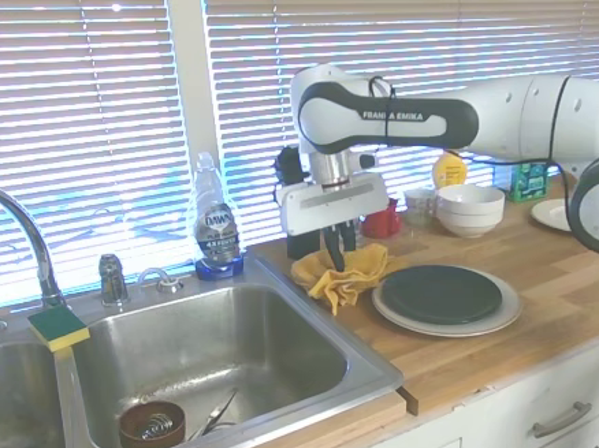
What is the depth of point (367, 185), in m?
0.94
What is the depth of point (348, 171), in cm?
88.9
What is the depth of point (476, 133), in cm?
67.6
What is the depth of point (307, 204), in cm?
89.7
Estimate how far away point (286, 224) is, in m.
0.89
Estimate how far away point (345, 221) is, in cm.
94.0
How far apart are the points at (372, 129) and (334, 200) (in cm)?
21.5
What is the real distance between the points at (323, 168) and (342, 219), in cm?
10.0
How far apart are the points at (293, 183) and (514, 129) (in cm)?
36.8
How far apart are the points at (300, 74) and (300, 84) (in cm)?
1.4
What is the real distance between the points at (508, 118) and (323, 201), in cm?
34.4
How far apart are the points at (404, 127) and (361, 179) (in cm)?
23.0
